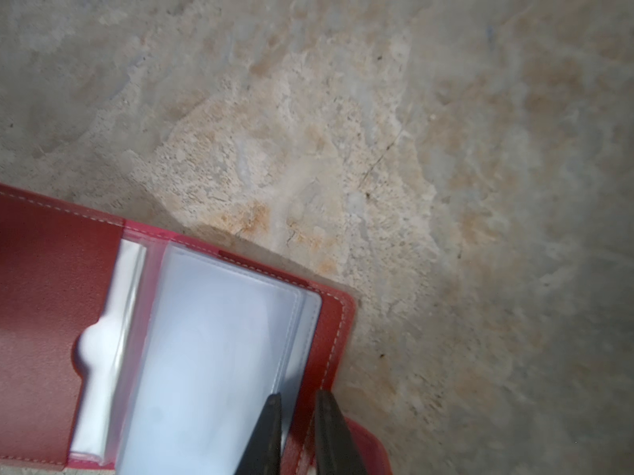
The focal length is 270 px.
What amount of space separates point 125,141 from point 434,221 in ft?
0.469

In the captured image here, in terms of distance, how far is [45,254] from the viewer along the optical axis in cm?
10.0

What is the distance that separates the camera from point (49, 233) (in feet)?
0.329

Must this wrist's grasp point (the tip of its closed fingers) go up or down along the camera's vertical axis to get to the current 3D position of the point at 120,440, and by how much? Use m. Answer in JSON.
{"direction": "down", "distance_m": 0.025}

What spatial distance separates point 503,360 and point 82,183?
7.75 inches

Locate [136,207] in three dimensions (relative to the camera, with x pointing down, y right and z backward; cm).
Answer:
(-1.3, -8.7, -12.2)

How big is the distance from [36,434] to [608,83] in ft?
0.774

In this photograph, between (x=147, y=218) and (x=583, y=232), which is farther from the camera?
(x=147, y=218)

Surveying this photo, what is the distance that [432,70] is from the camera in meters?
0.101

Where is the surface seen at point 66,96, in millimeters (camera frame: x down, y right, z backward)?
(-70, -133, -137)

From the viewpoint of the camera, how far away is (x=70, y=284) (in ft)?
0.328

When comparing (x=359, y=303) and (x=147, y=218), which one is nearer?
(x=359, y=303)

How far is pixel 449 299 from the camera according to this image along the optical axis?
0.093 meters

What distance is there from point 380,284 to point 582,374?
63 mm

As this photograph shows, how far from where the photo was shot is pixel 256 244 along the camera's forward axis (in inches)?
4.28

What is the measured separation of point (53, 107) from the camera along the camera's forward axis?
13.8cm

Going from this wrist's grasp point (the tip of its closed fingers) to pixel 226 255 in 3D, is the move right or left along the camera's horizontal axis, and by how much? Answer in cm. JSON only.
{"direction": "left", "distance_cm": 3.1}

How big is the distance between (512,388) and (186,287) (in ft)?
0.400

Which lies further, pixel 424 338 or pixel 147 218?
pixel 147 218

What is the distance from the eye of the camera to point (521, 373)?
0.287ft

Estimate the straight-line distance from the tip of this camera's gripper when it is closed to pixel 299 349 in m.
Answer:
0.019

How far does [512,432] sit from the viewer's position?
0.086m

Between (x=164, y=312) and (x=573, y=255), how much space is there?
0.146 m

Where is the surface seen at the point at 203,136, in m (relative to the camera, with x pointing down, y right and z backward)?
(-0.041, -0.051, -0.118)

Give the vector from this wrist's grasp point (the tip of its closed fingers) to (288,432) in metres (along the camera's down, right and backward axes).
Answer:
(0.013, -0.003, -0.007)
